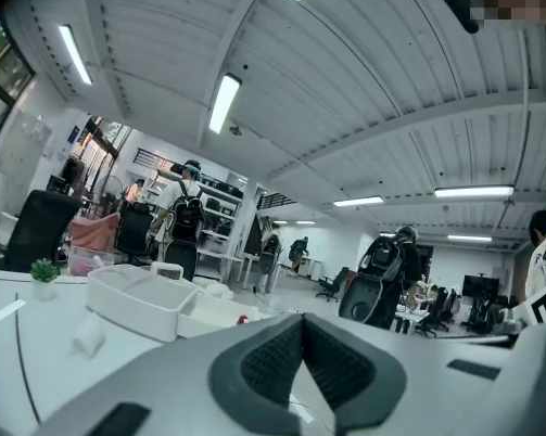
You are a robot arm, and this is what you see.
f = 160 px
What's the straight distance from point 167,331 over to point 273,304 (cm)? 291.3 cm
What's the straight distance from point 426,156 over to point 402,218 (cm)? 290.0 cm
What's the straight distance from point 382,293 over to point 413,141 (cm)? 204.3 cm
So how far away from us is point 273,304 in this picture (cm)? 283.4 cm
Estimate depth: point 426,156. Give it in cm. 170.9 cm
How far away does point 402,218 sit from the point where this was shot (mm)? 3934 mm
